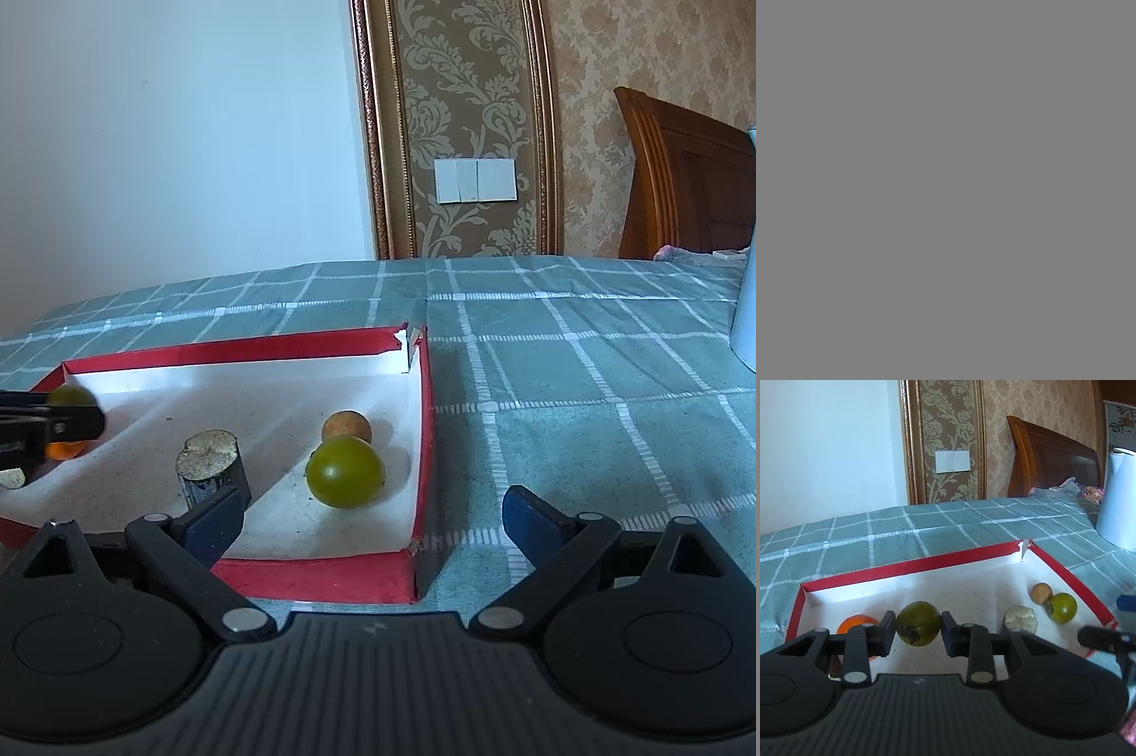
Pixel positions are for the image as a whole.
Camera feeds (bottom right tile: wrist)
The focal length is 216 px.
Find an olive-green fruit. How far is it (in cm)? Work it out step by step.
Pixel: (918, 623)
Opposite edges: (902, 640), (935, 606)
Span in pixels = √((935 - 902)² + (640 - 606)²) = 47 px
True span ≈ 3.2 cm
Distance from the camera = focal length × true span / span in pixels = 216 × 3.2 / 47 = 14.7 cm
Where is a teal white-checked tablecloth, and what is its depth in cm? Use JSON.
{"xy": [838, 551], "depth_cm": 37.3}
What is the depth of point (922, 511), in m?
0.52
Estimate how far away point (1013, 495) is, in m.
1.07
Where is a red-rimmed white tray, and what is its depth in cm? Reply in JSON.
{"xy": [896, 570], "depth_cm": 26.0}
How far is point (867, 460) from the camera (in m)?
0.72
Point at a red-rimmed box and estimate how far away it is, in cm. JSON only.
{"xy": [913, 567], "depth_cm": 26.4}
